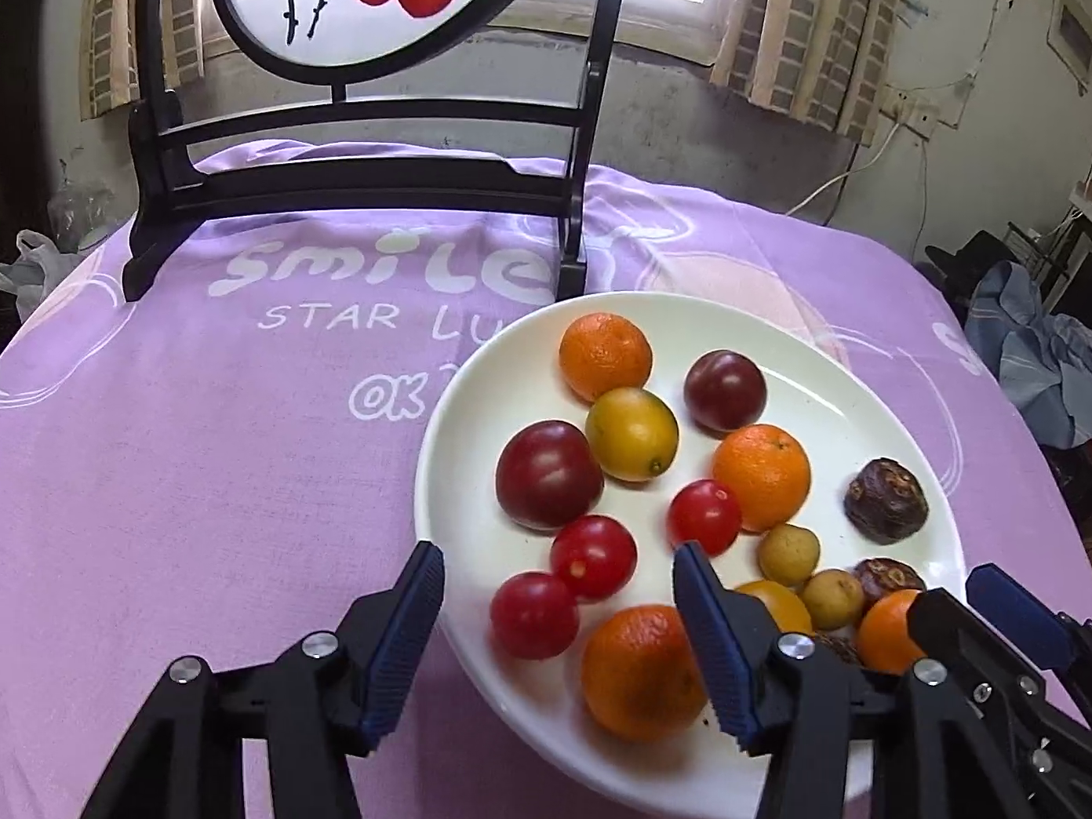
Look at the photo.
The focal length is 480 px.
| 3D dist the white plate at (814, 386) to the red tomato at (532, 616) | 21.1 centimetres. |
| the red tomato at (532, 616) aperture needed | 2.7 centimetres. |
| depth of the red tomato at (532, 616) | 13.3 centimetres. |
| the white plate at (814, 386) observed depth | 25.0 centimetres. |
